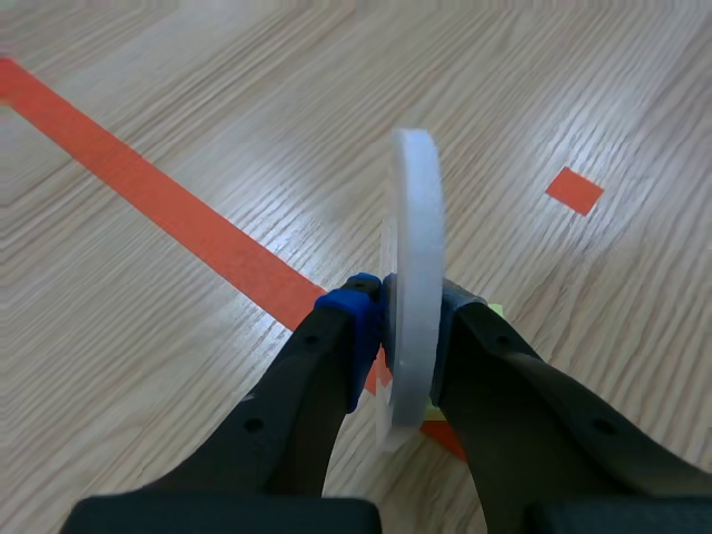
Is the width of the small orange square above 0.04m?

No.

